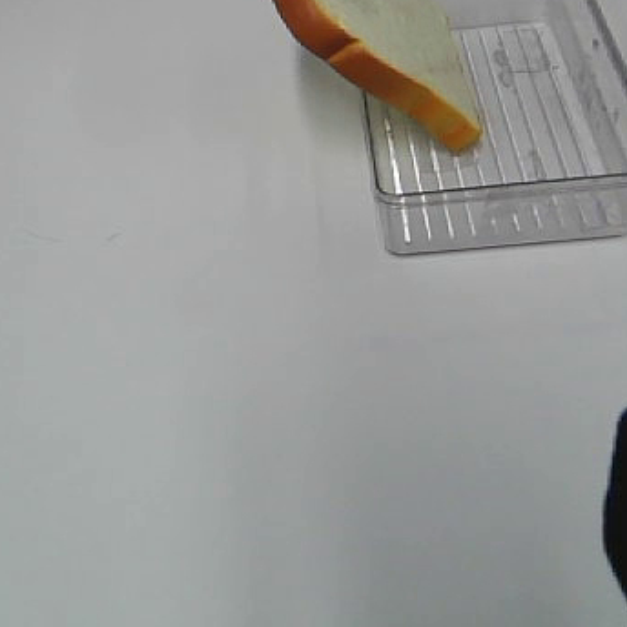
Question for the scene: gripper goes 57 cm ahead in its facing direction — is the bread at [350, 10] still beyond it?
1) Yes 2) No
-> 2
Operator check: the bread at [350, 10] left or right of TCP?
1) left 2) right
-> 2
